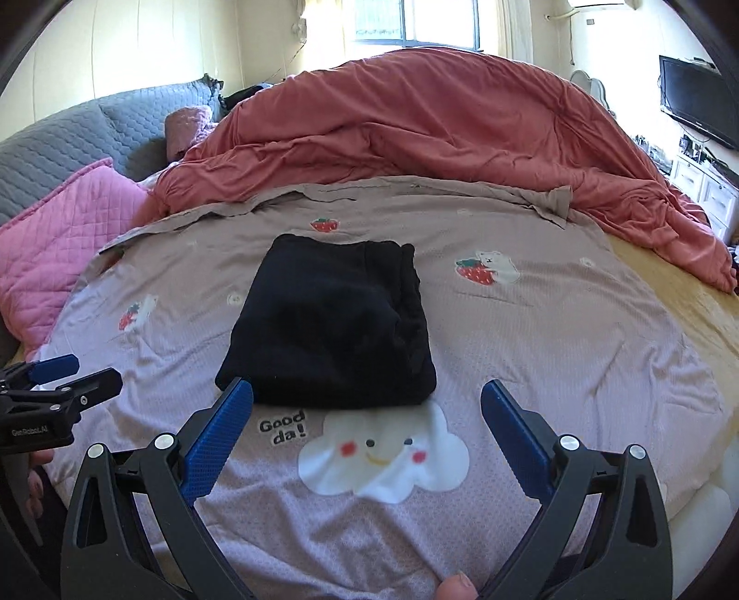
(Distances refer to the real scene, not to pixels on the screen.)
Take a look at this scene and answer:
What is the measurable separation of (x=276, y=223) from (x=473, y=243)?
376 mm

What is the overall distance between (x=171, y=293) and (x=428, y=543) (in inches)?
19.55

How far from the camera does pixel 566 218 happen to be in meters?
0.53

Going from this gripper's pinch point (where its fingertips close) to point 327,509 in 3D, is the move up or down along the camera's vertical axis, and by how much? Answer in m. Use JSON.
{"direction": "down", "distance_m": 0.118}

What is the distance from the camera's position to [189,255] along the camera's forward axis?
1.585ft

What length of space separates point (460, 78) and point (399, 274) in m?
0.64

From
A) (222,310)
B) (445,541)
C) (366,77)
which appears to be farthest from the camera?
(366,77)

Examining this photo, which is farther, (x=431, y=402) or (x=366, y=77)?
(x=366, y=77)

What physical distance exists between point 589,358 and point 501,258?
20.6 centimetres

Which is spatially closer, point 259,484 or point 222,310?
point 259,484

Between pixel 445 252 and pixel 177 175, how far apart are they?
2.562 feet

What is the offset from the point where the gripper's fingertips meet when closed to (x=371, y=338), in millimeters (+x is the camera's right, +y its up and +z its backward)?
(3, 8, -104)

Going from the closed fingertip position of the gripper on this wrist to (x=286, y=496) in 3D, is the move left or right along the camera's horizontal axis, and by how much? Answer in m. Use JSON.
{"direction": "left", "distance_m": 0.064}

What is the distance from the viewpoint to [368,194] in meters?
0.60

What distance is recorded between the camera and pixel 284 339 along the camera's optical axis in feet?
0.82

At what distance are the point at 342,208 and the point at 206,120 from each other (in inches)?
39.41

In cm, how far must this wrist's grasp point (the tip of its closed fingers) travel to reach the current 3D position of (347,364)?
11.0

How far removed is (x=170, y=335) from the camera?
1.075 ft

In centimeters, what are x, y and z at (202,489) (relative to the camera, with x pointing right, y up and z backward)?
(-5.0, -5.6, -6.2)

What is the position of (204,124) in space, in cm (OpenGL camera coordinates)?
(-73.6, 81.3, -93.6)

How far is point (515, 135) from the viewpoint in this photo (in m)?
0.59

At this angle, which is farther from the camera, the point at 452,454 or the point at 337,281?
the point at 337,281

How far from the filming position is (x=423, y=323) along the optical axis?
0.870 feet

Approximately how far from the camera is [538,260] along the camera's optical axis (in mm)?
387

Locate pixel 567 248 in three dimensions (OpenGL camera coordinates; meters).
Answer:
(0.377, 0.104, -0.428)

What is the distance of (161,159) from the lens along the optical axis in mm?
933

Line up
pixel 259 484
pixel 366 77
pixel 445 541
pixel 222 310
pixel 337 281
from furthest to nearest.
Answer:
pixel 366 77, pixel 222 310, pixel 337 281, pixel 259 484, pixel 445 541
